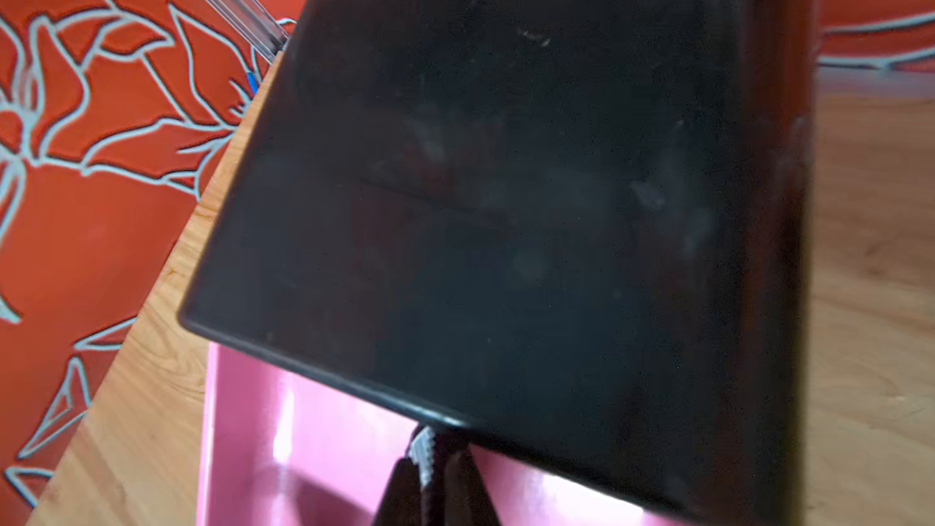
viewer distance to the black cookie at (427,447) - 10 cm
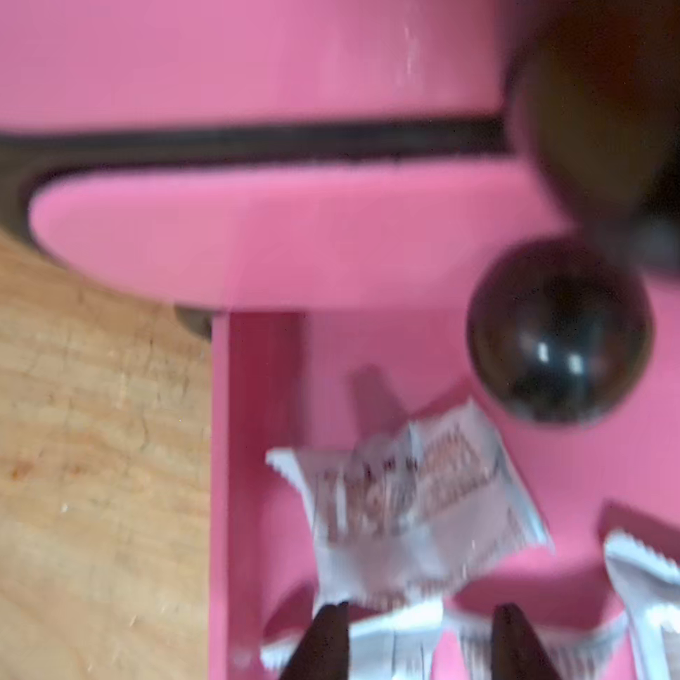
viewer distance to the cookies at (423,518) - 14 cm
